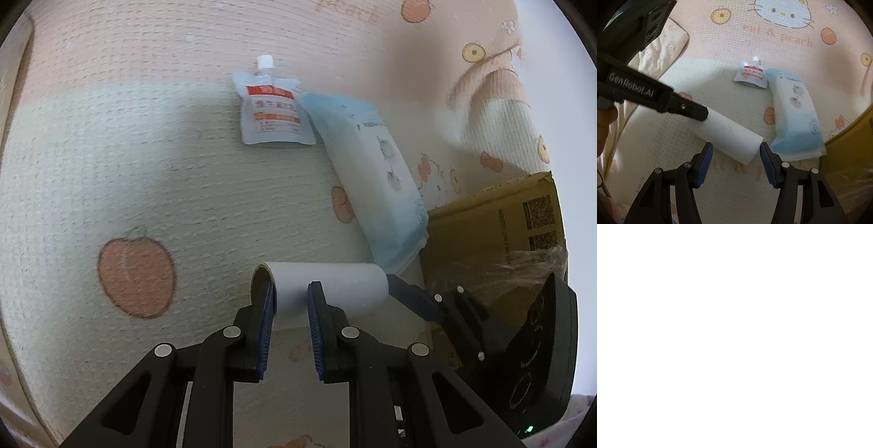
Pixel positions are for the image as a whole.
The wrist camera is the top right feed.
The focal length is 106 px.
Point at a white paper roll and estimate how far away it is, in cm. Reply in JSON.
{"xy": [731, 130], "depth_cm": 12.9}
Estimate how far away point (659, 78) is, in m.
0.271
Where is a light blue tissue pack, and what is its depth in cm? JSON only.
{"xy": [795, 110], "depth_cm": 13.5}
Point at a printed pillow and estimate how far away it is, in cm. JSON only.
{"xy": [662, 49], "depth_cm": 25.0}
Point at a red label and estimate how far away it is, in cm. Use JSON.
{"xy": [750, 75], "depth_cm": 22.3}
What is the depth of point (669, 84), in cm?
24.9
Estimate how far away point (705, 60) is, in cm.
28.8
